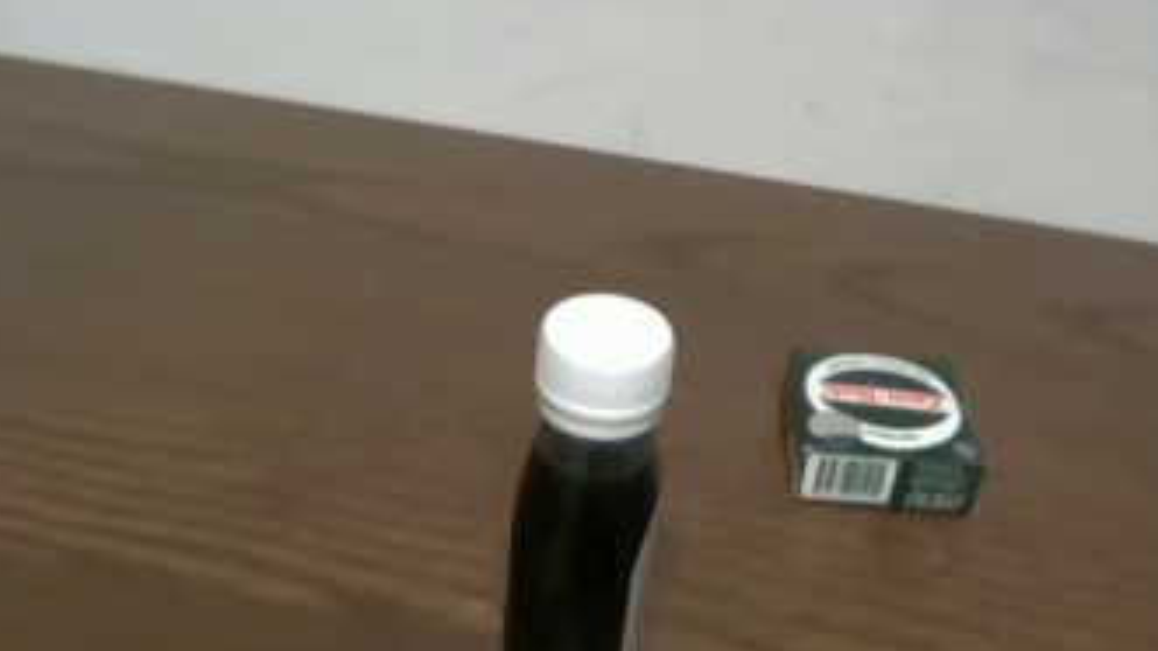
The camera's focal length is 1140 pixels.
A gripper closing on the small dark green box at pixel (883, 442) needs an opening of about 66 mm.
The camera is separated from the small dark green box at pixel (883, 442) by 379 mm.
The range from the camera to the small black bottle at pixel (585, 509) is 258 mm.
